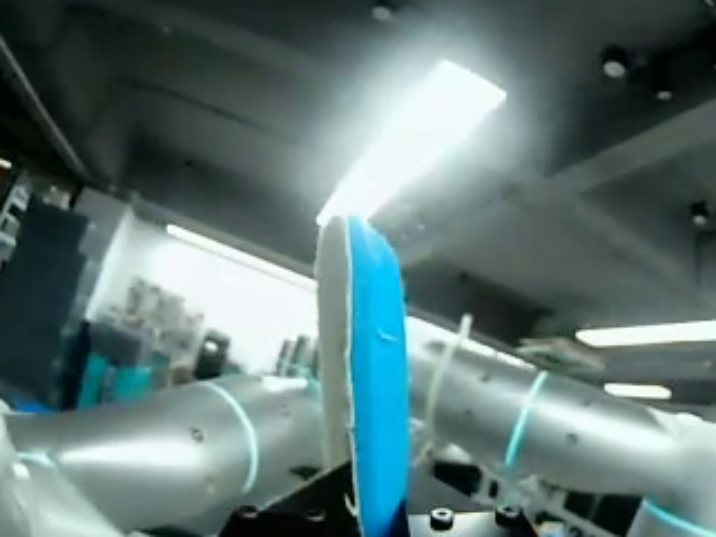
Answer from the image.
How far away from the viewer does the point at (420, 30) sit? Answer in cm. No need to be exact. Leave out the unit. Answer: 207
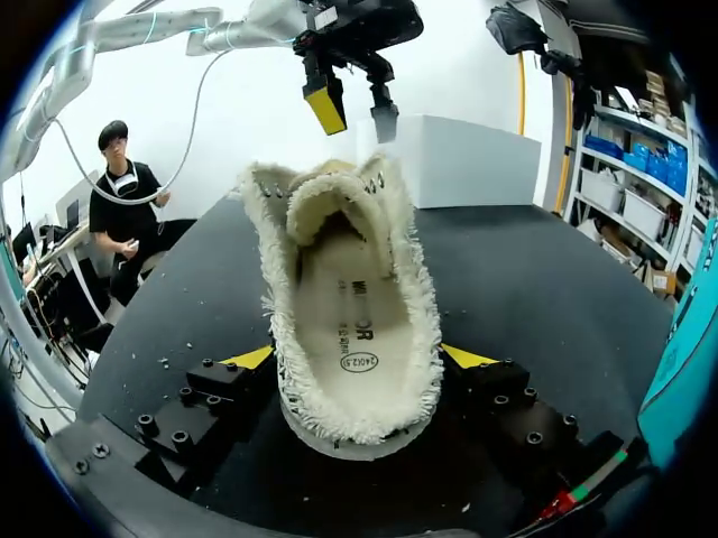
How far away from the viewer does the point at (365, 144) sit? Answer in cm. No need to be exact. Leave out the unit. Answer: 53
